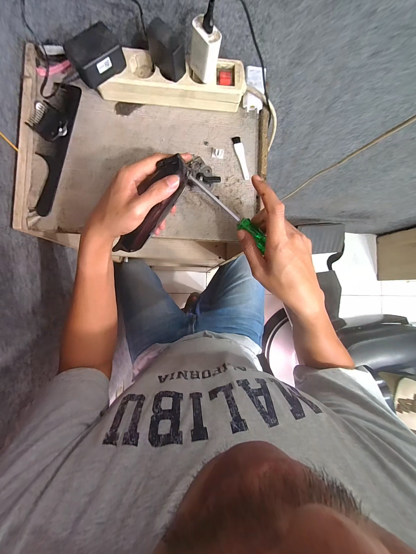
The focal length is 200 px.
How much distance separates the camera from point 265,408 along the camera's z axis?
0.255 metres

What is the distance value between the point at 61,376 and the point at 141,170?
0.344 meters

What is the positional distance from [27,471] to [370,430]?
0.380 metres

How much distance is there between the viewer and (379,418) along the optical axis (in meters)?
0.260

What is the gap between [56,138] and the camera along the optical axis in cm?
32.5

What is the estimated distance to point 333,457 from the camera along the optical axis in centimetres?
20.9

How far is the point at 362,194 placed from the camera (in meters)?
0.795

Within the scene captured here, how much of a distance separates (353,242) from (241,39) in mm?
1487

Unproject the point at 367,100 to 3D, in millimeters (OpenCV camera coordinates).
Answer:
(319, -353, 406)

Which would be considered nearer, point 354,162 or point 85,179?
point 85,179

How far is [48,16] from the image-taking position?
0.946 ft

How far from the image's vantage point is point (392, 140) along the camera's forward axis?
50.6cm

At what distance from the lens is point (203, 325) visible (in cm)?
63.0

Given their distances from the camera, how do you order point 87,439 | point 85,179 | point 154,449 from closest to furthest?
point 154,449, point 87,439, point 85,179

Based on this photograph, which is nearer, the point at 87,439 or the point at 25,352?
the point at 87,439

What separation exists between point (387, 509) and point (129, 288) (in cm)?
68.7

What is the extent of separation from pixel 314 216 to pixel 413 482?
1065 mm

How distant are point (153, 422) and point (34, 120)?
0.479 m

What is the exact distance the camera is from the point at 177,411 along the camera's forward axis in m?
0.262

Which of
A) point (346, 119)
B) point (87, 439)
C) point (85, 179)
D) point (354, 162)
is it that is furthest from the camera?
point (354, 162)

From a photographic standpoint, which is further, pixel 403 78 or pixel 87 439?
pixel 403 78

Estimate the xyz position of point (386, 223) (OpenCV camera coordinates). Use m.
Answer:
(0.958, -0.287, 1.091)

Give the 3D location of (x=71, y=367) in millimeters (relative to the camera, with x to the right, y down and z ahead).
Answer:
(-231, 154, 345)
